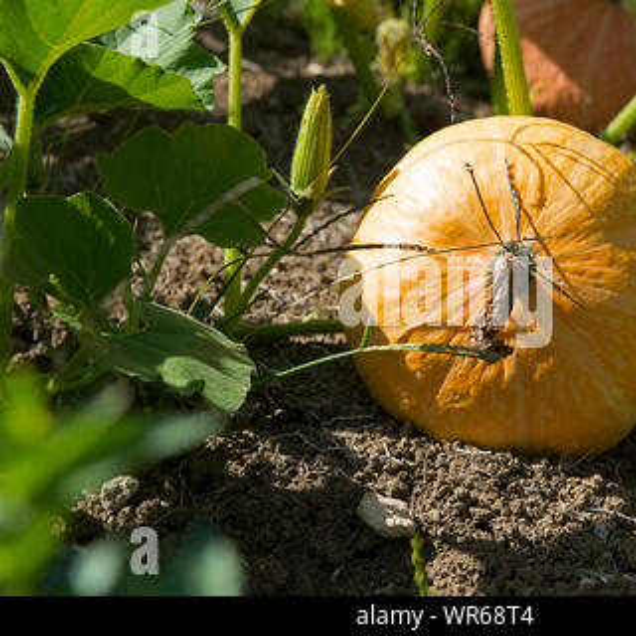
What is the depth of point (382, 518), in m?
1.844
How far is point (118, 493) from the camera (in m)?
1.846
